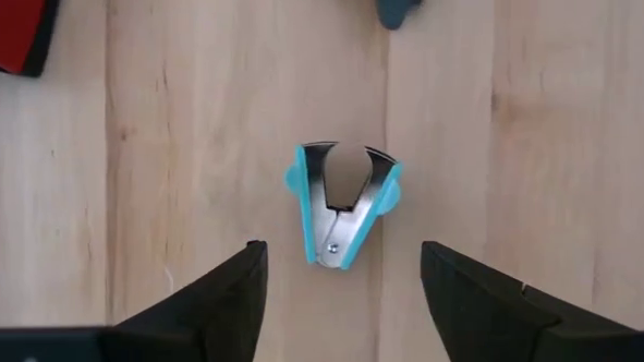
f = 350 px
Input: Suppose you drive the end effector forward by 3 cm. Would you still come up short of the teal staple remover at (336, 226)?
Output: Yes
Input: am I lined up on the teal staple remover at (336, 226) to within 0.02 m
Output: Yes
